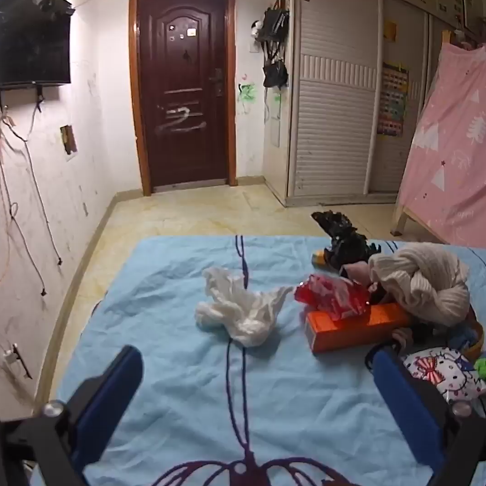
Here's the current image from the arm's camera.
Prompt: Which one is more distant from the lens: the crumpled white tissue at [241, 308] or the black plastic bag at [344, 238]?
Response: The black plastic bag.

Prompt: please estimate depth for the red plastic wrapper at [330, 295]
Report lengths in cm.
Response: 21.7 centimeters.

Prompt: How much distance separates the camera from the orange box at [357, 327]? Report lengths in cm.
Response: 20.9 centimeters.

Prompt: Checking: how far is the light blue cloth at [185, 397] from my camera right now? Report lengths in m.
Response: 0.179 meters.

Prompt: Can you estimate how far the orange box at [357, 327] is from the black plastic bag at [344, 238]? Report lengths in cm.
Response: 9.7 centimeters.

